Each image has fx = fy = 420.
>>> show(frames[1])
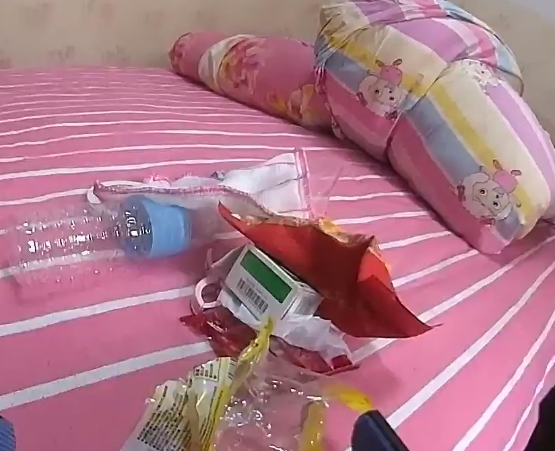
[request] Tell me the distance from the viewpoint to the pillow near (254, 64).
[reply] 106.1 cm.
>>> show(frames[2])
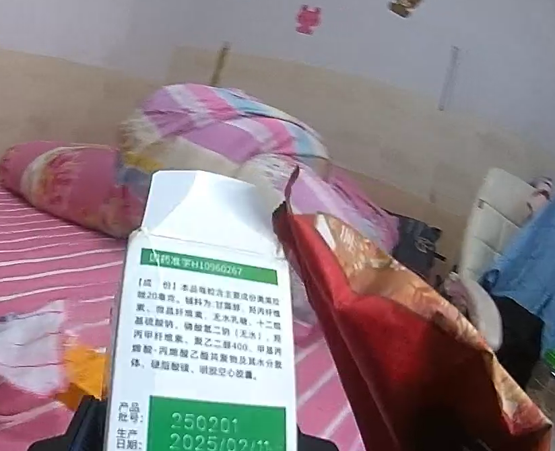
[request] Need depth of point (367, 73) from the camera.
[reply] 191.3 cm.
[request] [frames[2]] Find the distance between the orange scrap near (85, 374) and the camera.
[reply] 42.3 cm.
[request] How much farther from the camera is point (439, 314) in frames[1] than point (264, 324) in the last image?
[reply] 38.1 cm.
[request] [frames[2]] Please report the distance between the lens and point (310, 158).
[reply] 100.3 cm.
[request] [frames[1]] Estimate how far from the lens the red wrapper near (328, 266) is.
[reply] 31.6 cm.
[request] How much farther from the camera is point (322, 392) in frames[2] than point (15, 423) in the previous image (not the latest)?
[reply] 46.0 cm.
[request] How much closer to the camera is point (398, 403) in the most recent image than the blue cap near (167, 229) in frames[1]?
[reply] 22.9 cm.
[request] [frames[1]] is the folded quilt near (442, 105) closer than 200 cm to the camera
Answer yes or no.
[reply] Yes.
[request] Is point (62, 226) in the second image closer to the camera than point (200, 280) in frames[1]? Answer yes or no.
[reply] No.
